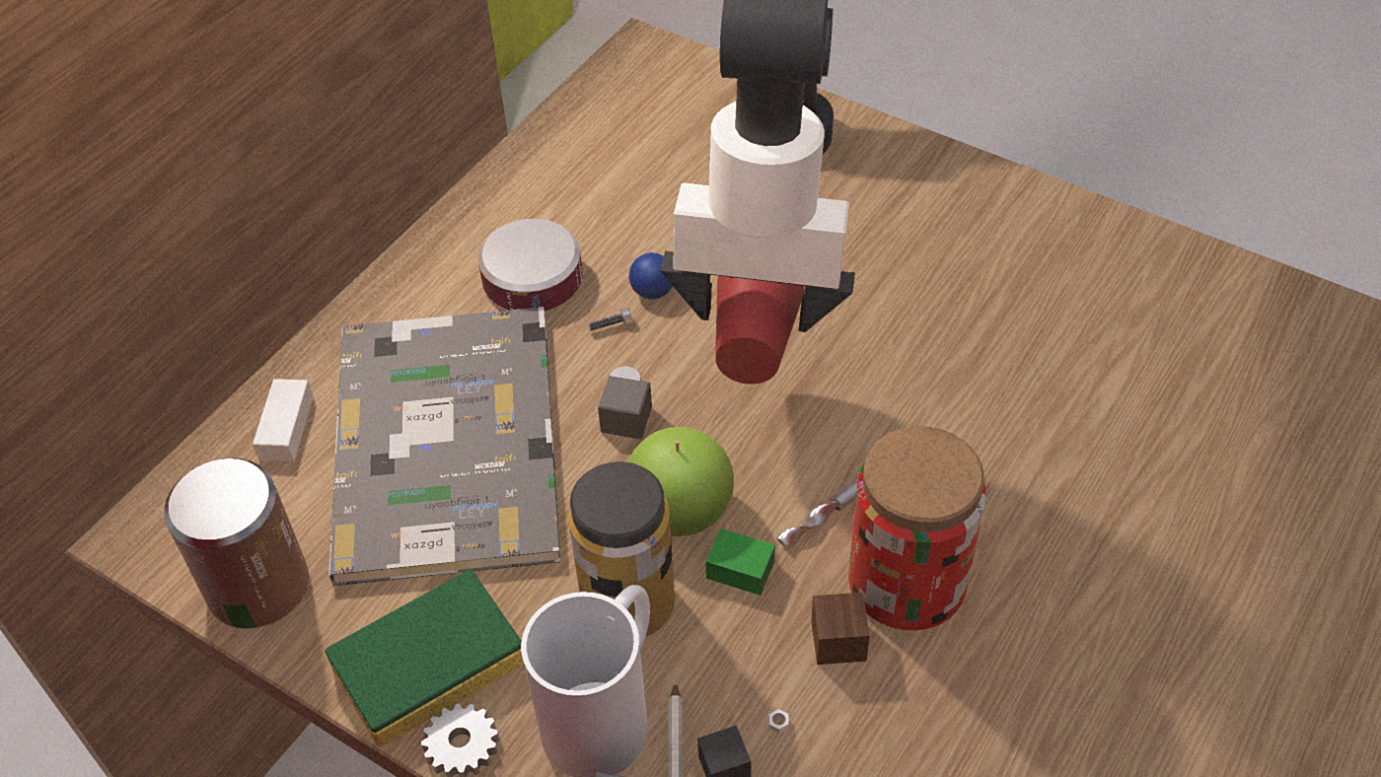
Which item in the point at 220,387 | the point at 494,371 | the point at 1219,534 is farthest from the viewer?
the point at 220,387

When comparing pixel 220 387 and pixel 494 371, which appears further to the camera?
pixel 220 387

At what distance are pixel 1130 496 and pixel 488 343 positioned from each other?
512 mm

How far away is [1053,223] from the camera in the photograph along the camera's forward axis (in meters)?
1.317

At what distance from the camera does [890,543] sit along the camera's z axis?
986 millimetres

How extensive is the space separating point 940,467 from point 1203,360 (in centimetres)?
34.5

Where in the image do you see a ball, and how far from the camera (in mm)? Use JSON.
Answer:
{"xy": [649, 276], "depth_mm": 1244}

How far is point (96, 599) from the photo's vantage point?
4.902 feet

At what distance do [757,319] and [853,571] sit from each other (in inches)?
7.54

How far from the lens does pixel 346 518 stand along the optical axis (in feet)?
3.671

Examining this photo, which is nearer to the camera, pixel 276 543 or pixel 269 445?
pixel 276 543

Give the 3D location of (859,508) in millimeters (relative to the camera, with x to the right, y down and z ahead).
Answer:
(111, 79, 999)

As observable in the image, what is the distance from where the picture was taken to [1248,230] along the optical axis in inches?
97.86

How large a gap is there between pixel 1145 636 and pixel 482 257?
598 millimetres

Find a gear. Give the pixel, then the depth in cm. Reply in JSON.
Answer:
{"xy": [454, 728], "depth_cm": 101.3}

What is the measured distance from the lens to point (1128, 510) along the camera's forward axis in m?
1.123

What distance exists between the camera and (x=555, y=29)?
2.861 meters

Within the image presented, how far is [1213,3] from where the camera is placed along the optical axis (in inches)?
113.08

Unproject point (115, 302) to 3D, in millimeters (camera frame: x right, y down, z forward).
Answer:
(-510, -77, 1351)
